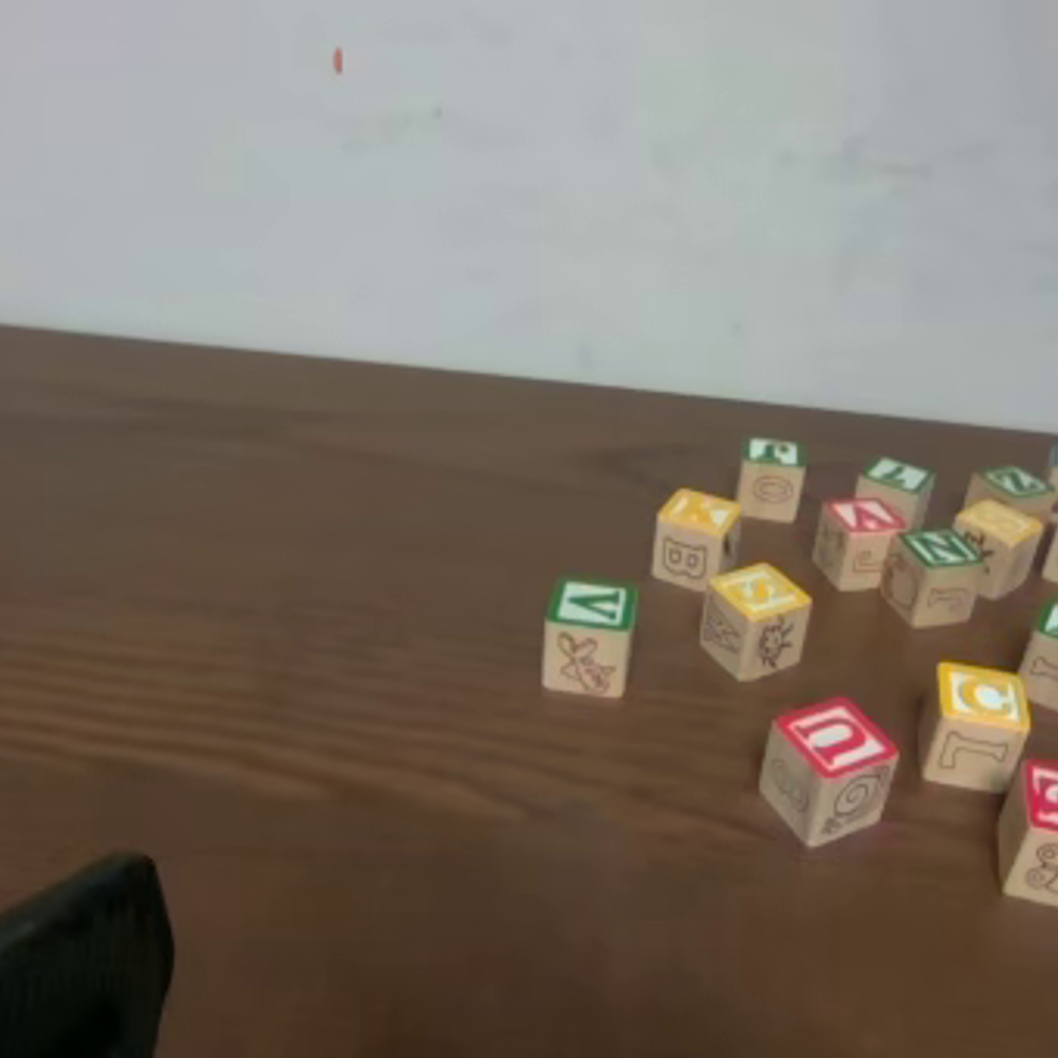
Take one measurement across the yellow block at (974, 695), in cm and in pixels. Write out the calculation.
Physical size: about 3.0 cm
Edges: (940, 689), (1029, 705)
Apparent size = sqrt((1029 - 940)^2 + (705 - 689)^2) = 90 px
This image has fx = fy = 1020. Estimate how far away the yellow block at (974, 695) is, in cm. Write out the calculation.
Distance = focal length * physical size / apparent size = 1020 * 3.0 / 90 = 34.0 cm
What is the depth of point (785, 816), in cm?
32.3
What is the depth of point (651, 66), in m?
0.525
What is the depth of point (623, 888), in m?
0.298
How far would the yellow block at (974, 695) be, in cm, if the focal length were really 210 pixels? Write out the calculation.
Distance = focal length * physical size / apparent size = 210 * 3.0 / 90 = 7.0 cm
